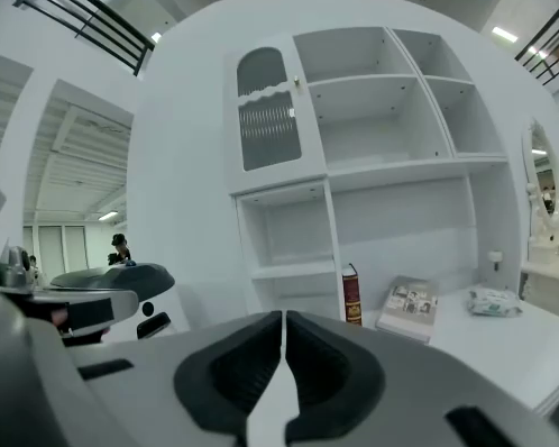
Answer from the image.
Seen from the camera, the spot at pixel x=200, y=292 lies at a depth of 884 millimetres.
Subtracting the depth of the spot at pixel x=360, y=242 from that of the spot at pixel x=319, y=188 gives -163 millimetres.
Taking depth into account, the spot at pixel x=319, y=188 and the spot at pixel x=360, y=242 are 333 millimetres apart.
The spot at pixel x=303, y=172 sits 459 millimetres from the camera.
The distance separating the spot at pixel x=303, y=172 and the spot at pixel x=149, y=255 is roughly 1176 millimetres.
